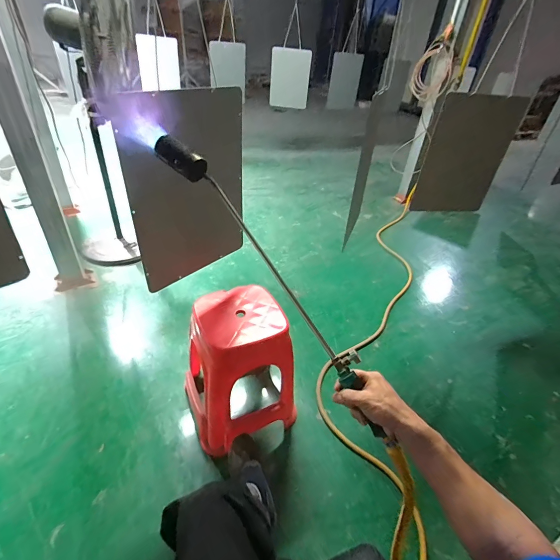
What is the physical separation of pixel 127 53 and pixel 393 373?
1.919 metres

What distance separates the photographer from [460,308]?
5.935 ft

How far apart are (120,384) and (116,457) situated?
307 millimetres

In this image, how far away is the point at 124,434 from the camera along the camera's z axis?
116.0 centimetres

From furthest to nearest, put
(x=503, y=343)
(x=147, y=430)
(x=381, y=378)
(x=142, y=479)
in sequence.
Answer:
(x=503, y=343) > (x=147, y=430) > (x=142, y=479) > (x=381, y=378)

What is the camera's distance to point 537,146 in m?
2.054

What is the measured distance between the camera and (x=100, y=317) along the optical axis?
1.620 metres

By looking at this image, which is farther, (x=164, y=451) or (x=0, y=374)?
(x=0, y=374)

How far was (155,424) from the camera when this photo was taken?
3.930 feet

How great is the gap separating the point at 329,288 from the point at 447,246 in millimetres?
1049

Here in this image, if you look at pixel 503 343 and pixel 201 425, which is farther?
pixel 503 343

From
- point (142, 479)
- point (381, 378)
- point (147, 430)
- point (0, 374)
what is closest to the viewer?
point (381, 378)

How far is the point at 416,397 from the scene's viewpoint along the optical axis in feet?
4.370

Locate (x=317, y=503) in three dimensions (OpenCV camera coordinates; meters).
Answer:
(0.117, 0.698, 1.017)

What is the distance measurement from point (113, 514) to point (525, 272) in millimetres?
2440

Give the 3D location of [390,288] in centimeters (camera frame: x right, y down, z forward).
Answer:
(69.0, 5.1, 203.1)

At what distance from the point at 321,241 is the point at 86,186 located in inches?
61.01

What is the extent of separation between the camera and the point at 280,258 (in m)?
2.141

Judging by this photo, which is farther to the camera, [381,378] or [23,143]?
[23,143]

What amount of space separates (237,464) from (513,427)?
3.469 ft

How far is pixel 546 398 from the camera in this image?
135.5 centimetres

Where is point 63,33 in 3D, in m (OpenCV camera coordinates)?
(-0.978, -1.113, 1.471)

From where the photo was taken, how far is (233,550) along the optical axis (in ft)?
1.472
